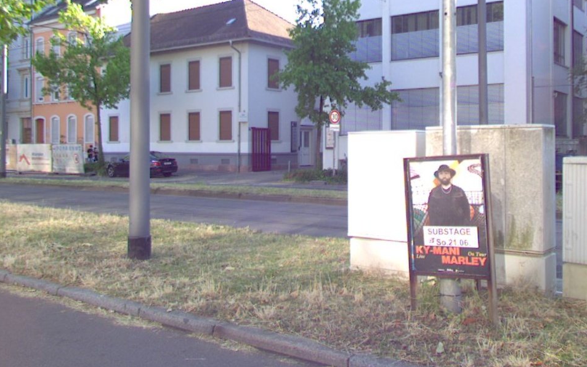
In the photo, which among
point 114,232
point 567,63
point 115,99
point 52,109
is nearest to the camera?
point 114,232

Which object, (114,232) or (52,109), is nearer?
(114,232)

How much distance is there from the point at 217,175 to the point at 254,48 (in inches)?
309

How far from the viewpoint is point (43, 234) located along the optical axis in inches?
354

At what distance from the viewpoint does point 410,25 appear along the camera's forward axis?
30383 millimetres

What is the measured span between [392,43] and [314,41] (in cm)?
604

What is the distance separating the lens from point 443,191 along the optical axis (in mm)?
4523

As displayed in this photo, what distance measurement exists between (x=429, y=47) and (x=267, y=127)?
12.5m

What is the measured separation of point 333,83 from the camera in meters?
26.4

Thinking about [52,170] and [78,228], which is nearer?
[78,228]

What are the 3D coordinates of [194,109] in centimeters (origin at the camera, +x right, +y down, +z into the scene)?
(-632, -460, 3957)

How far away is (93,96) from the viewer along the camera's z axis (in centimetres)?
3859

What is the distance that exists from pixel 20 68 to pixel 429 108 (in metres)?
38.0

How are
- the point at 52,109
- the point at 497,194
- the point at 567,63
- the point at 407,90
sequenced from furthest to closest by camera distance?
the point at 52,109 > the point at 567,63 > the point at 407,90 > the point at 497,194

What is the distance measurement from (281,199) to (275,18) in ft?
94.1

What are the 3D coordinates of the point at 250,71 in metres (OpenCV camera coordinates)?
(-2.55, -6.61, 37.04)

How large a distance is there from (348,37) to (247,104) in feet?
36.0

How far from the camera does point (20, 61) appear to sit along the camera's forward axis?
52479mm

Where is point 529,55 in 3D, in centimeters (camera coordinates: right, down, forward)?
(1062, -558, 2681)

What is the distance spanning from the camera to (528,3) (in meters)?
26.8

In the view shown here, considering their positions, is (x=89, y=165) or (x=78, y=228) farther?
(x=89, y=165)

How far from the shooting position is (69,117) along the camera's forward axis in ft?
158

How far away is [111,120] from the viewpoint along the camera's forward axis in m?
45.0
